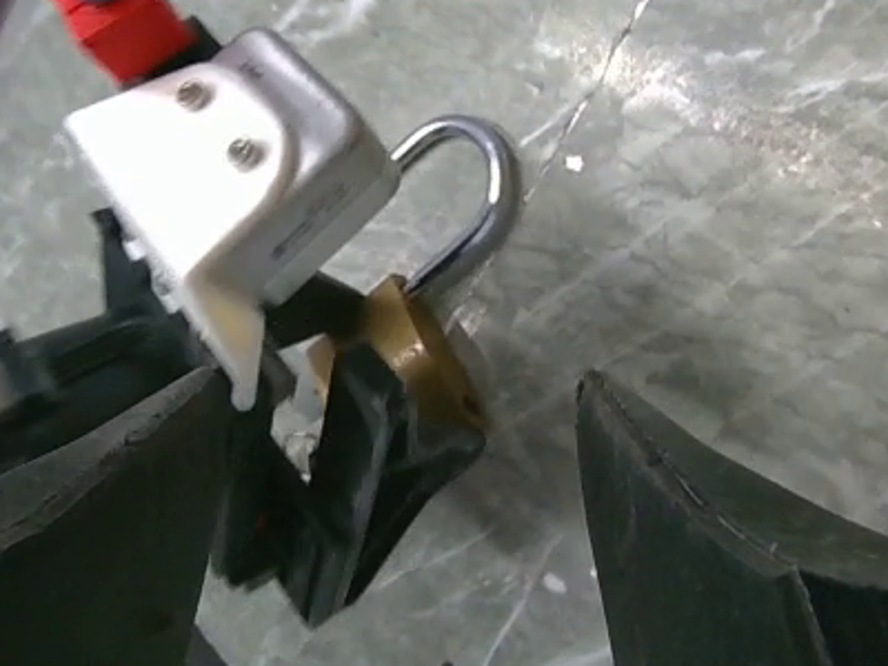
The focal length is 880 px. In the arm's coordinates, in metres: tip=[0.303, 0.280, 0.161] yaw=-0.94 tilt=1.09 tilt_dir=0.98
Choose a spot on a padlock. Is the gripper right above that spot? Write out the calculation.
Padlock: pixel (398, 325)
Spot straight below the gripper: (686, 385)
Offset right in the image ≈ -0.097 m
Offset up in the image ≈ 0.021 m
Image right, in the arm's axes = (cos(yaw), sin(yaw)) = (cos(-0.94), sin(-0.94)) = (0.590, -0.808)
Image up, in the arm's axes = (-sin(yaw), cos(yaw)) = (0.808, 0.590)
Move = offset right · image right + offset up · image up = -0.097 · (0.590, -0.808) + 0.021 · (0.808, 0.590) = (-0.040, 0.091) m
New position = tip + move = (0.303, 0.280) + (-0.040, 0.091) = (0.263, 0.371) m
Length of the move = √((-0.040)² + 0.091²) = 0.099 m
Lined up (within 0.02 m)? 0.099 ≥ 0.02, so no
